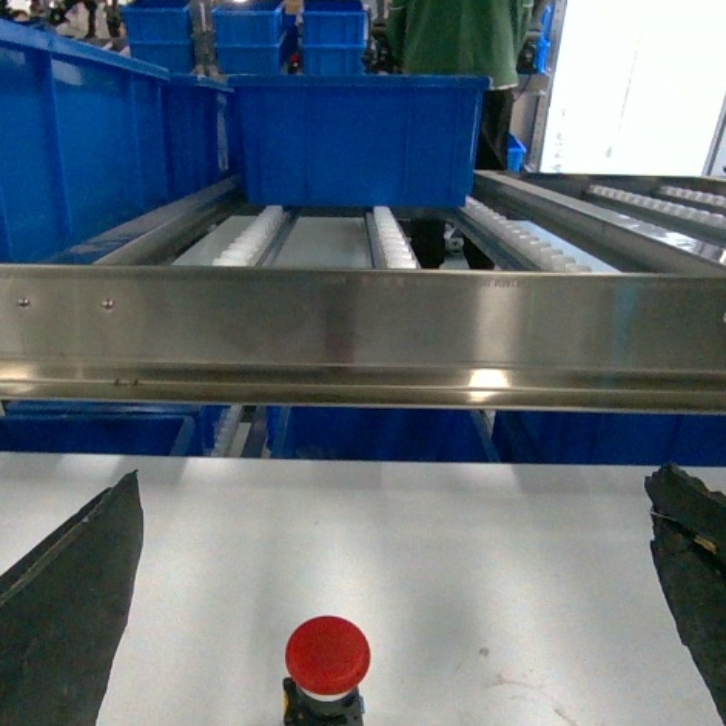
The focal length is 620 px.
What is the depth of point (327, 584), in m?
0.403
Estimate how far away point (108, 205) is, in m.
0.632
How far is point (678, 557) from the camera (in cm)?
9.1
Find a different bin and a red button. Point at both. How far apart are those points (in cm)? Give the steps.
Different bin: at (330, 141), depth ≈ 86.3 cm
Red button: at (327, 655), depth ≈ 27.9 cm
Gap in the image plane ≈ 44.7 cm
Depth gap = 86.3 − 27.9 = 58.4 cm
Distance = √(gap in the image plane² + depth gap²) = √(44.7² + 58.4²) = 73.5 cm
